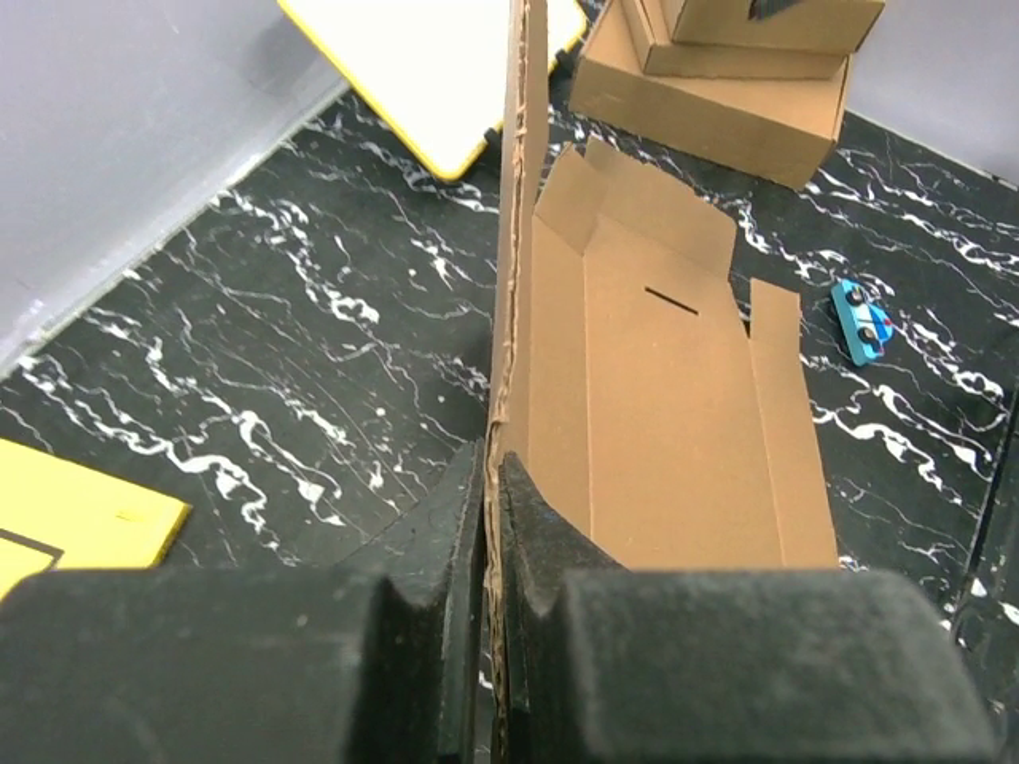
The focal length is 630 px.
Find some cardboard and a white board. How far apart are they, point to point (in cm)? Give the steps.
Cardboard: pixel (836, 27), depth ≈ 57.0 cm
White board: pixel (425, 59), depth ≈ 56.4 cm
Gap across the image ≈ 38.1 cm
Depth gap = 57.0 - 56.4 = 0.6 cm
Straight-line distance = √(gap across the image² + depth gap²) = √(38.1² + 0.6²) = 38.1 cm
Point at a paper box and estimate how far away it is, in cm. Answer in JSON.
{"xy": [656, 420], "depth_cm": 43.5}
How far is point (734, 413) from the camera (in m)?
0.49
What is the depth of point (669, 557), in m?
0.39
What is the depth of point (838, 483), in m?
0.50
